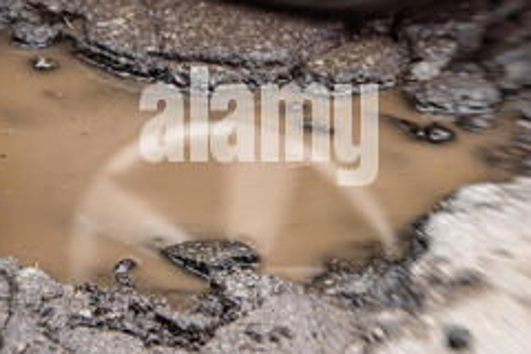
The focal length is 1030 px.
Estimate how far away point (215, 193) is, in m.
1.05
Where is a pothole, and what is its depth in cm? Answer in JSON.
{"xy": [142, 209], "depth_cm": 102.7}
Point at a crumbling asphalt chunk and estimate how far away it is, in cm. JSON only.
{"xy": [211, 257], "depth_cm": 98.1}
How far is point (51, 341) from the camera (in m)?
0.88
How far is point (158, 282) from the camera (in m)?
0.96
